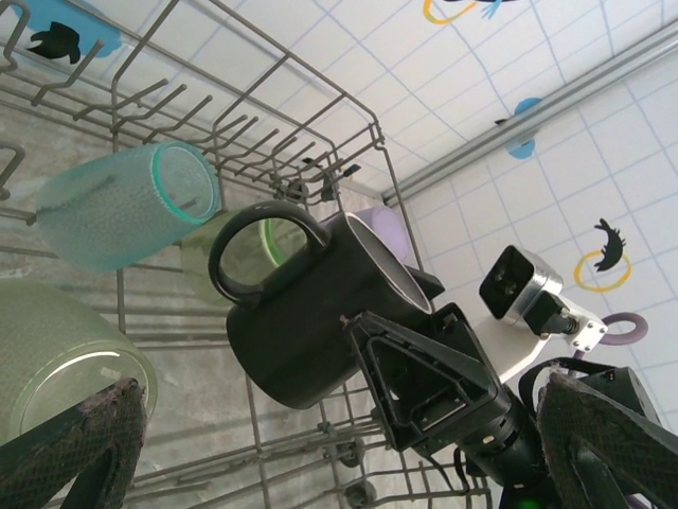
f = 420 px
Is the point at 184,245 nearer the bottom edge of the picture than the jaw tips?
no
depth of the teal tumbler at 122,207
0.246 m
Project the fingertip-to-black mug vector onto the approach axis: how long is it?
0.112 m
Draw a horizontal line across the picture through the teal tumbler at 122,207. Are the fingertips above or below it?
below
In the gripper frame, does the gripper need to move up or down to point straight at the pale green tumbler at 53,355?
down
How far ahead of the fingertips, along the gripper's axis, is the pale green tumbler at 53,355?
0.057 m
